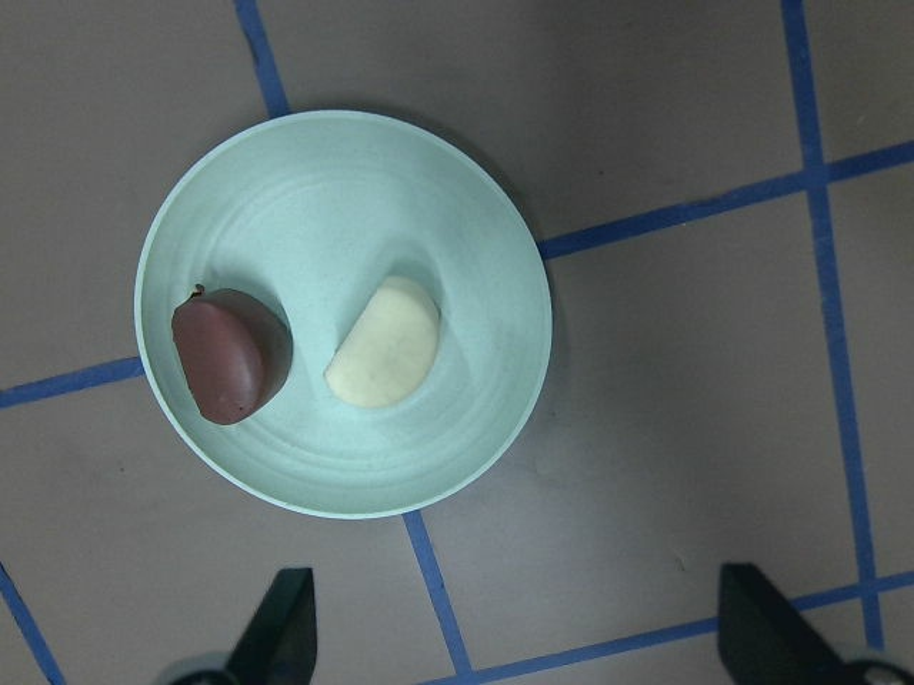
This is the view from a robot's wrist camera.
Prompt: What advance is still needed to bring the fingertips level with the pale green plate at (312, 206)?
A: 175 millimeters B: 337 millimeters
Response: A

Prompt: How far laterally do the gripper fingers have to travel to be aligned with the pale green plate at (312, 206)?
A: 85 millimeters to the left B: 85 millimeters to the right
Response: A

